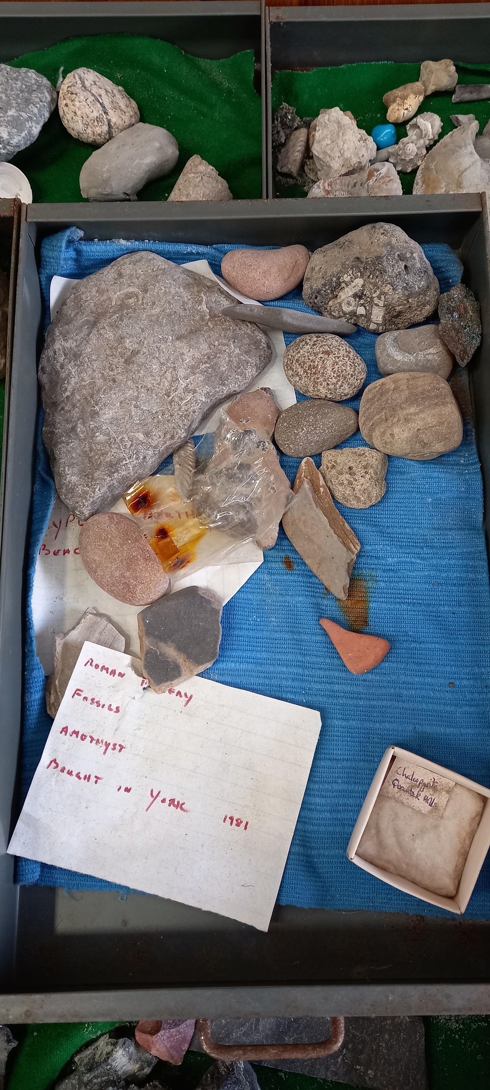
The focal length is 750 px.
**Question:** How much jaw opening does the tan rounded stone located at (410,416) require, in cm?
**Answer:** 4.8

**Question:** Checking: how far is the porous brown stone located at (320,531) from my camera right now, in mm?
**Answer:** 339

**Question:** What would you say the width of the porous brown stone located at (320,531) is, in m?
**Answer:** 0.027

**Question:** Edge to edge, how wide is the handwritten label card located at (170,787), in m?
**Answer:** 0.113

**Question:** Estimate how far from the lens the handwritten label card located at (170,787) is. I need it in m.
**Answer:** 0.324

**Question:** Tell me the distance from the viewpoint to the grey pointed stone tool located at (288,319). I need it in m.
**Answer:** 0.349

